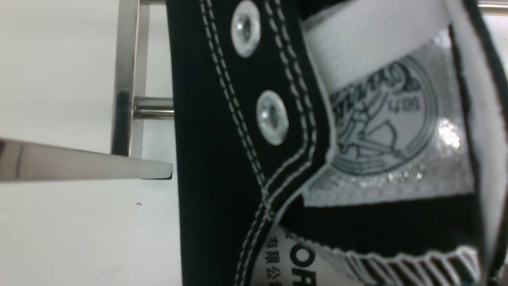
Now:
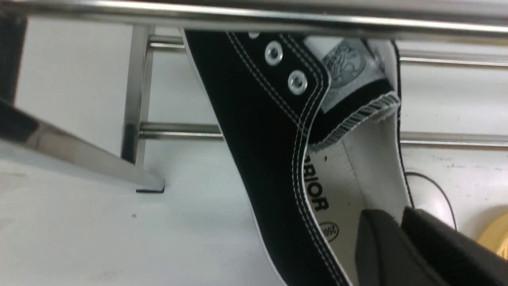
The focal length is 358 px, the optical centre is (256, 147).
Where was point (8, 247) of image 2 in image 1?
[3, 238]
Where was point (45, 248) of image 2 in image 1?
[43, 239]
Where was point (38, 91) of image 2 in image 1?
[26, 62]
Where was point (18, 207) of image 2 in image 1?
[12, 194]
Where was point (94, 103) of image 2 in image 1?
[89, 74]
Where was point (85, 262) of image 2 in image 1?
[88, 255]
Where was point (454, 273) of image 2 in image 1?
on the gripper
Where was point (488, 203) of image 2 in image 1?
out of view
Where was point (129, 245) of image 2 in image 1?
[135, 236]
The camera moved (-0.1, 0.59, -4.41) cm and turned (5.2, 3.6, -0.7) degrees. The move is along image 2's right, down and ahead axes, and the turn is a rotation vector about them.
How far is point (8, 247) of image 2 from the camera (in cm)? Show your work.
Match in image 1: (3, 238)
Lens distortion: small
Corrected for the turn = (3, 238) rotated by (-5.2, -3.6, 0.7) degrees = (-42, 275)
Disparity in x = -42 - 8 = -50 px
Pixels from centre = -42 - 256 = -298 px
Depth = (focal length * move right - pixels from centre * move ahead) / disparity = (358 * (-0.1) - (-298) * (-4.41)) / (-50) = (-35.8 - 1314.18) / (-50) = -1349.98 / (-50) = 27.0 cm
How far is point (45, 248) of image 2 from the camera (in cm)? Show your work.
Match in image 1: (43, 239)
Lens distortion: small
Corrected for the turn = (43, 239) rotated by (-5.2, -3.6, 0.7) degrees = (3, 276)
Disparity in x = 3 - 45 = -42 px
Pixels from centre = 3 - 256 = -253 px
Depth = (focal length * move right - pixels from centre * move ahead) / disparity = (358 * (-0.1) - (-253) * (-4.41)) / (-42) = (-35.8 - 1115.73) / (-42) = -1151.53 / (-42) = 27.4 cm
